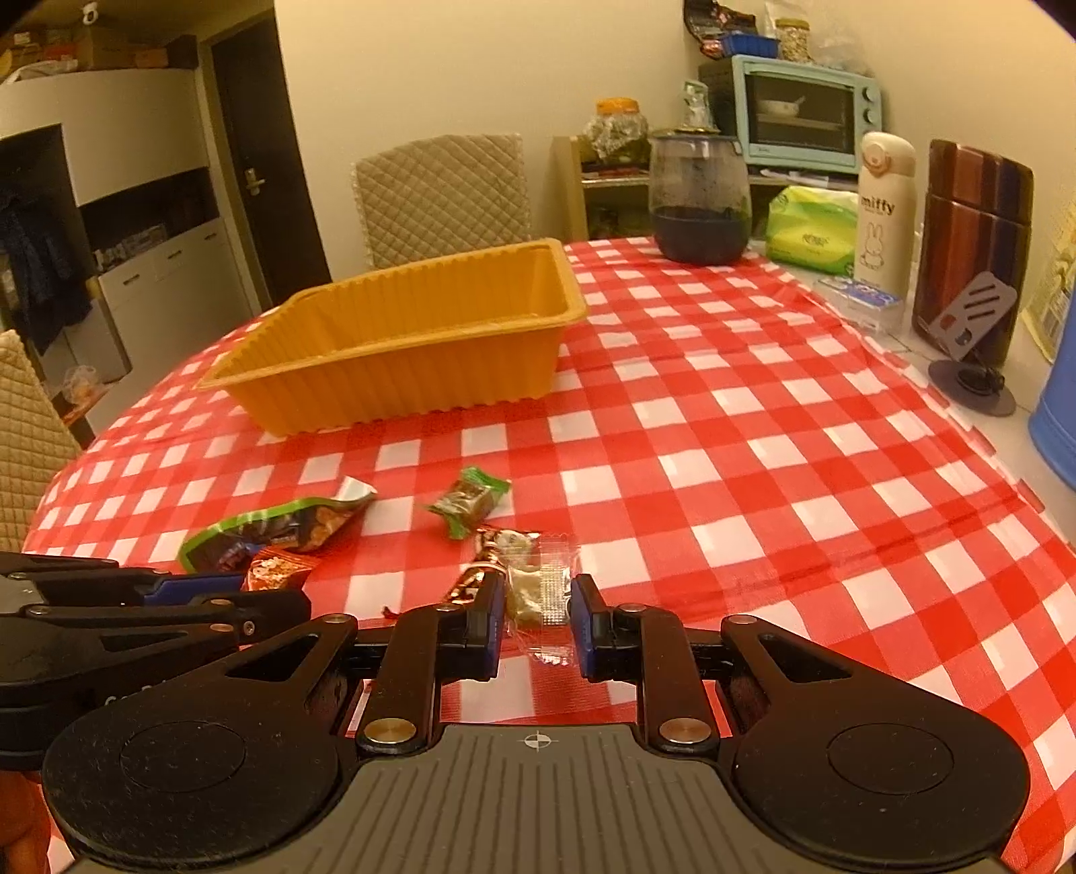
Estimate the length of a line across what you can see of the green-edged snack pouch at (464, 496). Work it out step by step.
Real size ≈ 2.4 cm
Endpoints: (452, 485), (486, 516)
Size in pixels = √((486 − 452)² + (516 − 485)²) = 46 px
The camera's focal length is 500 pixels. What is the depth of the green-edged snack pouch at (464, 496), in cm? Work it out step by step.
Depth = focal length × real size ÷ size in pixels = 500 × 2.4 ÷ 46 = 26.1 cm
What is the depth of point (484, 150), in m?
1.08
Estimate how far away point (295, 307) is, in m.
0.44
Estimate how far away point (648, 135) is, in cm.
110.1
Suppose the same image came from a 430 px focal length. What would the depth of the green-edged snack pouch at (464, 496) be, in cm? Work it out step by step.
Depth = focal length × real size ÷ size in pixels = 430 × 2.4 ÷ 46 = 22.4 cm
